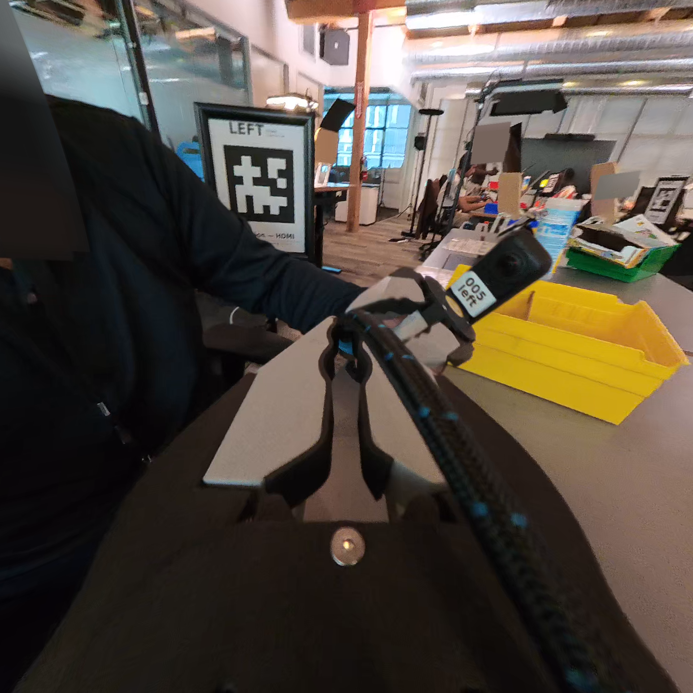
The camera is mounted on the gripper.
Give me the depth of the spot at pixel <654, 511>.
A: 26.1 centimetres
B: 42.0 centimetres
A

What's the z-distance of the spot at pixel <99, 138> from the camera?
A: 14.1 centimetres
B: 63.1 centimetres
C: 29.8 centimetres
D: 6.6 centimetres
C

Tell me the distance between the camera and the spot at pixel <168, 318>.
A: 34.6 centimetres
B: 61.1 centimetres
A

